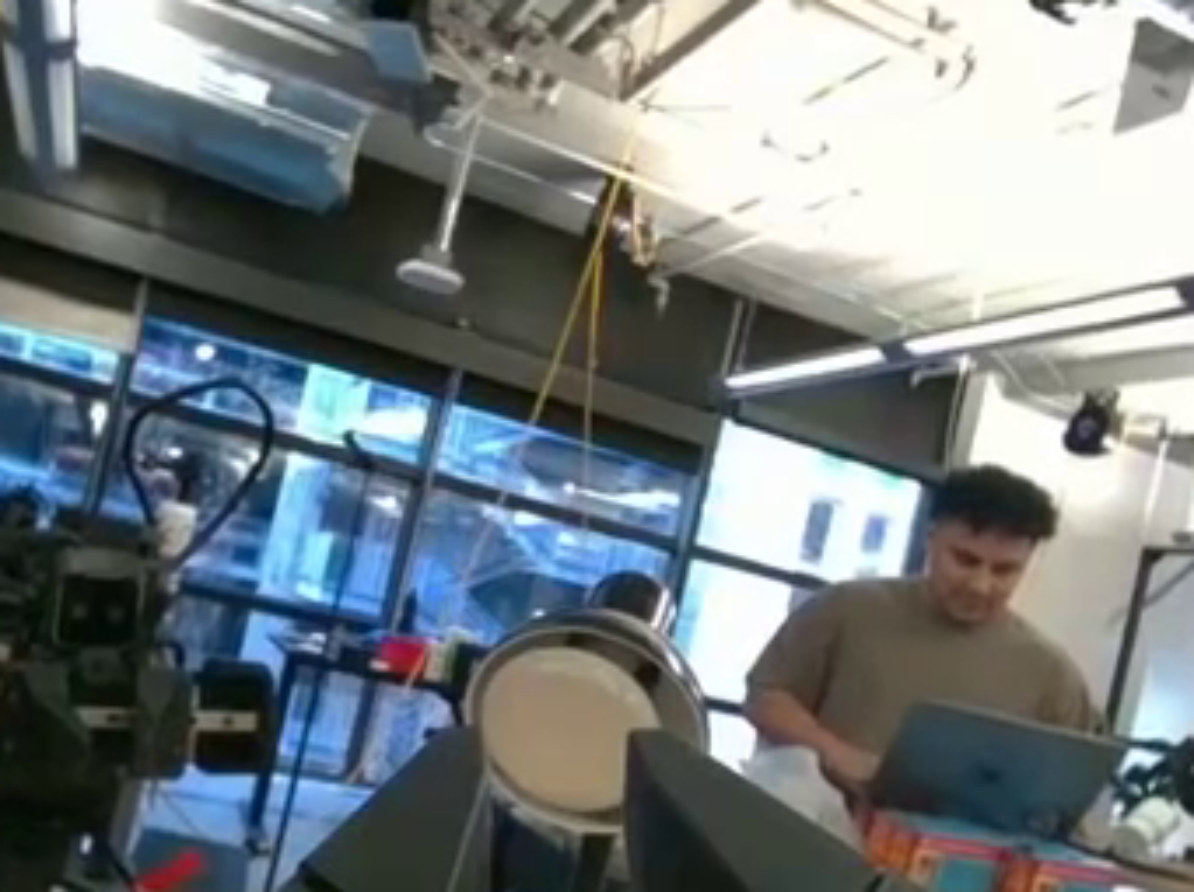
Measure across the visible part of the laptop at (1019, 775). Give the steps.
True span ≈ 31.9 cm
Opposite edges: (889, 750), (1102, 792)
Span in the image = √((1102 − 889)² + (792 − 750)²) = 217 px
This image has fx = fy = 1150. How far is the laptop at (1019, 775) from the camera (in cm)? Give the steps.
Depth = focal length × true span ÷ span in the image = 1150 × 31.9 ÷ 217 = 169.1 cm
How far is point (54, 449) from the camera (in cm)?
456.4
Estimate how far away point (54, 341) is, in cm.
455.3
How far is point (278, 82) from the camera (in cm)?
389.2
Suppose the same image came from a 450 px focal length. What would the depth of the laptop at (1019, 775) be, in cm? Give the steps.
Depth = focal length × true span ÷ span in the image = 450 × 31.9 ÷ 217 = 66.2 cm
